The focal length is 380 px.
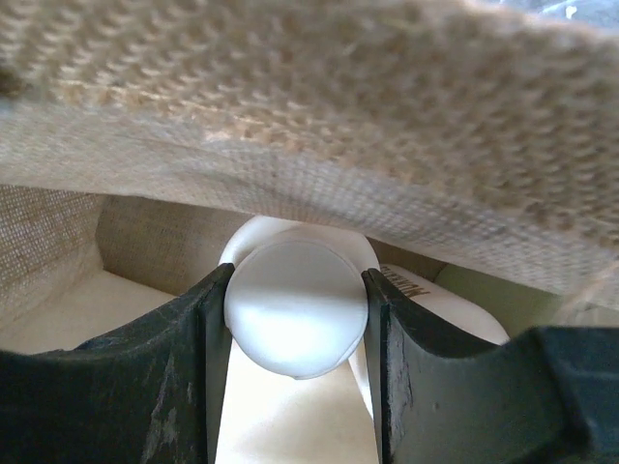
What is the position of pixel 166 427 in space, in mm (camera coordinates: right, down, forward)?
(-31, 41, 78)

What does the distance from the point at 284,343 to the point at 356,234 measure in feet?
0.165

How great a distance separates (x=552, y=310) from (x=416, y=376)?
12.6 centimetres

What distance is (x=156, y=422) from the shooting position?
2.90 inches

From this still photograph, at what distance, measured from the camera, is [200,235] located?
0.897ft

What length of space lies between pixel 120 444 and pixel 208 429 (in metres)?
0.046

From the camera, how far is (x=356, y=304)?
125mm

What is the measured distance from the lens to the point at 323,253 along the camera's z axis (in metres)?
0.127

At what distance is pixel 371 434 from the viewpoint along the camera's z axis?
0.224m

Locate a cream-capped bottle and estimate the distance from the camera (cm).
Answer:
(295, 324), 12.4 cm

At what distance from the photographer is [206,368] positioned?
0.104m

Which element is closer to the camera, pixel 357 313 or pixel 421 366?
pixel 421 366

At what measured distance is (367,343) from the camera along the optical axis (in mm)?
134

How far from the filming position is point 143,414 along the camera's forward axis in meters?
0.068

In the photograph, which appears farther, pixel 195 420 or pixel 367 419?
pixel 367 419

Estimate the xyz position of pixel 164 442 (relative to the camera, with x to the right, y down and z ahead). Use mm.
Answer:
(-32, 44, 78)

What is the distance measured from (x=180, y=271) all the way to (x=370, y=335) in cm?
19.0

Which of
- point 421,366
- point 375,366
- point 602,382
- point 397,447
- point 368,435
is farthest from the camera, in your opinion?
point 368,435
